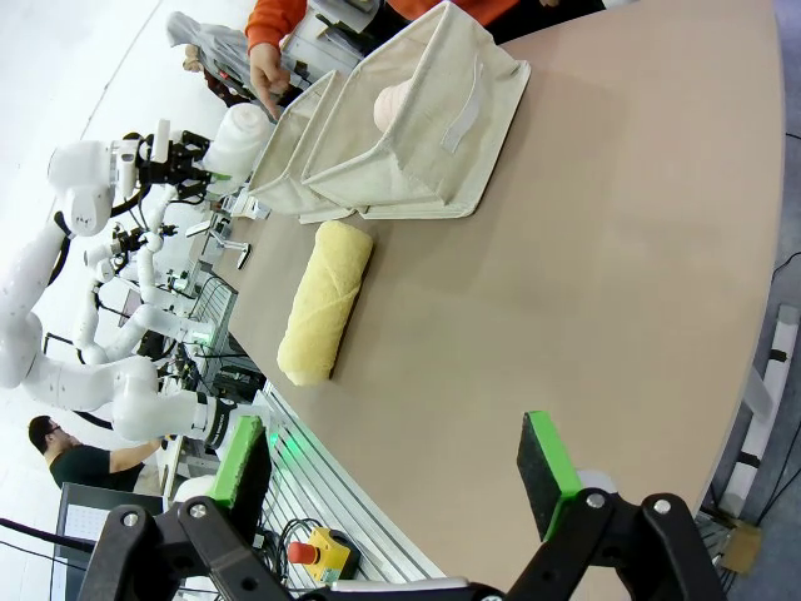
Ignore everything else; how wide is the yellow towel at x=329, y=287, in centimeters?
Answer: Just about 7.6 centimeters.
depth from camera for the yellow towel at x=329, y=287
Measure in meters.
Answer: Close to 0.590 meters.
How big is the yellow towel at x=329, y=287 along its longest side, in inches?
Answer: I'd guess 8.8 inches.
